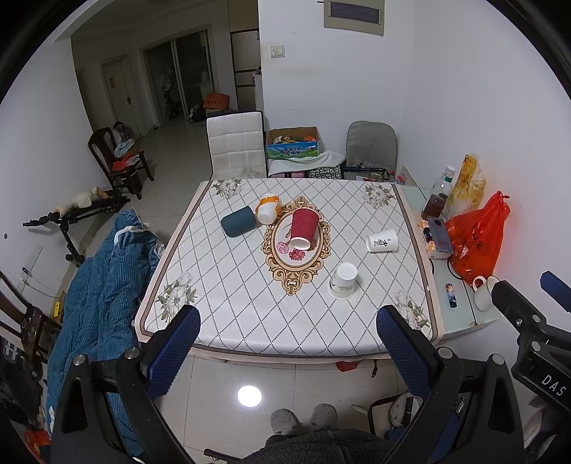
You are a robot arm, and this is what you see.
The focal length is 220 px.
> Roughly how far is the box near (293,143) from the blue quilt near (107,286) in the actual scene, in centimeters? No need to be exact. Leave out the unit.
141
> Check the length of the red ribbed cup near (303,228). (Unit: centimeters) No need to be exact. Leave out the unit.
14
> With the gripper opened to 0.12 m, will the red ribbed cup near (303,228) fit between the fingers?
Yes
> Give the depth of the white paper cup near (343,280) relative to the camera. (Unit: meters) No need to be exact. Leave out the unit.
0.53
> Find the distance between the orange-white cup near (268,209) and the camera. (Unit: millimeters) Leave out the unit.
728
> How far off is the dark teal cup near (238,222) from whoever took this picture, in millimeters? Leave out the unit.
705
